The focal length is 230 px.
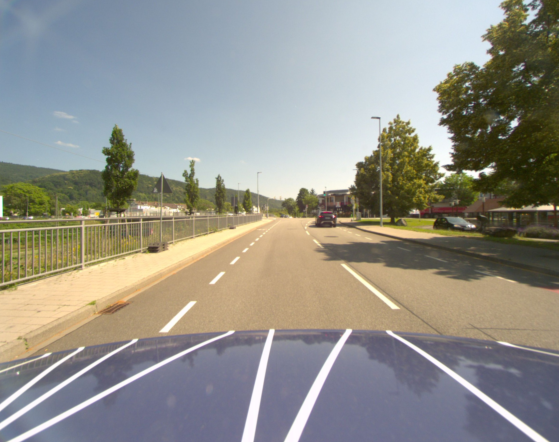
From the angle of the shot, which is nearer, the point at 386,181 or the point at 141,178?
the point at 141,178

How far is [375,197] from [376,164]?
4.14 m

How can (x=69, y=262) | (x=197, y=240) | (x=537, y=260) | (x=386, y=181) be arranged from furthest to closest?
(x=386, y=181) > (x=197, y=240) > (x=537, y=260) > (x=69, y=262)

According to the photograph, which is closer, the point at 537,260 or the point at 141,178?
the point at 537,260

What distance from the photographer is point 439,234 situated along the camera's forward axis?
14.3m

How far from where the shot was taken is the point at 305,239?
529 inches

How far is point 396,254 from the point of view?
8937mm

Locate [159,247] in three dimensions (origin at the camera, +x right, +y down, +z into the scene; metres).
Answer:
(-4.49, 0.96, 8.33)

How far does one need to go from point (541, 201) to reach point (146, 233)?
15.2 m

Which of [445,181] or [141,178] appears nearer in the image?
[141,178]

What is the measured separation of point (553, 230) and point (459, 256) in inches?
512

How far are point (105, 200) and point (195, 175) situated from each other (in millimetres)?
7881

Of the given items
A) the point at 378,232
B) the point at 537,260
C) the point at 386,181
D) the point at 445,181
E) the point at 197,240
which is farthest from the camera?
the point at 445,181

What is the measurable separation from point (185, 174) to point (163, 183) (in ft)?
27.0

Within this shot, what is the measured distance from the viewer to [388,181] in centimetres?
2313

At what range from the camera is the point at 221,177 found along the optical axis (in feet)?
76.3

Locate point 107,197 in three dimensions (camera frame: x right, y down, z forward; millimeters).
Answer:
(-7027, -970, 9031)

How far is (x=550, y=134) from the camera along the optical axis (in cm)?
690

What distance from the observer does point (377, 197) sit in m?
26.5

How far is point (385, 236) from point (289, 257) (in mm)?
9163

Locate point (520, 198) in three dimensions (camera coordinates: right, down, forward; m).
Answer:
(10.50, -0.97, 10.31)

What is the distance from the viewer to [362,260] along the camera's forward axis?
7685 mm

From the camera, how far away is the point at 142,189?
32.7ft
